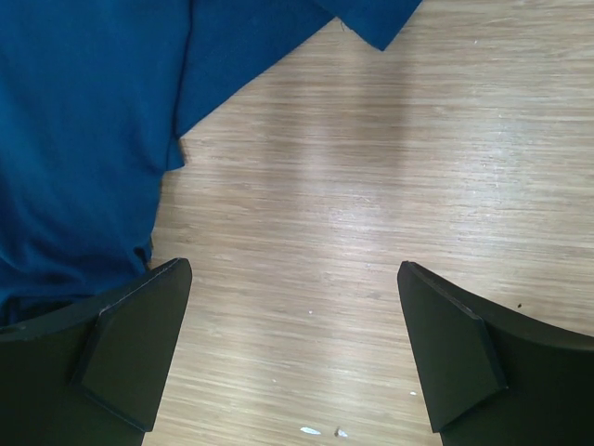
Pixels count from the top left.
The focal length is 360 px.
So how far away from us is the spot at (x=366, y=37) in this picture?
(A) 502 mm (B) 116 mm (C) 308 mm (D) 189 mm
D

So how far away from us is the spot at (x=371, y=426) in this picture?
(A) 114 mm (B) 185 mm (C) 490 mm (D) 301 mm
D

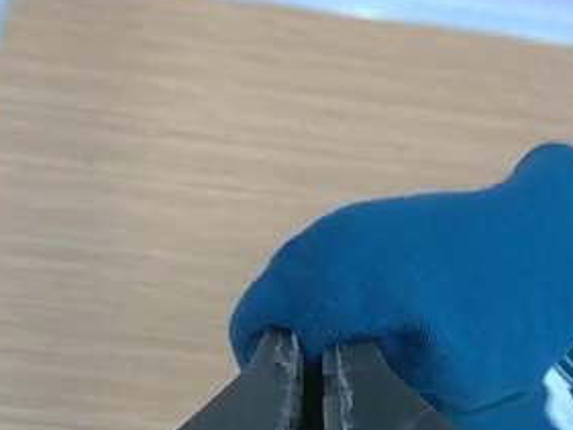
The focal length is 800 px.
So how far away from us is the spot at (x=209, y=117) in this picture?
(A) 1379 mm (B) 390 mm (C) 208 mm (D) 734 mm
D

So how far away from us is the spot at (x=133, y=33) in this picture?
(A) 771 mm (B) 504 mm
A

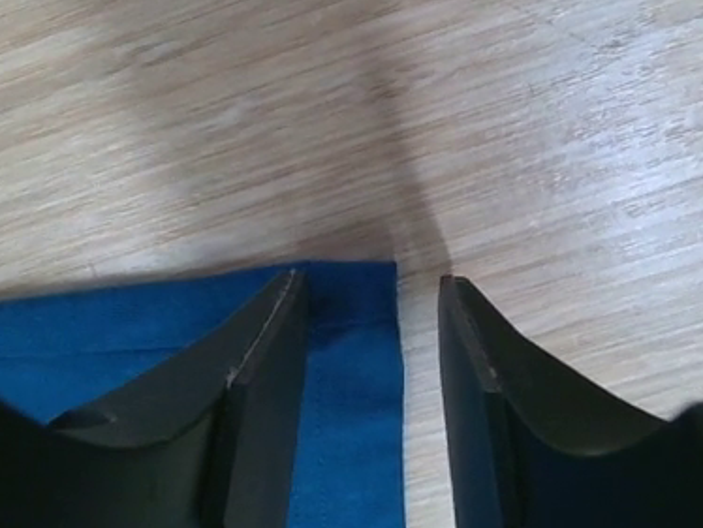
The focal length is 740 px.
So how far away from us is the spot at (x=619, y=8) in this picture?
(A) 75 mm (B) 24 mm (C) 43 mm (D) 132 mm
D

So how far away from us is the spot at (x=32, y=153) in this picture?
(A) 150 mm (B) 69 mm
A

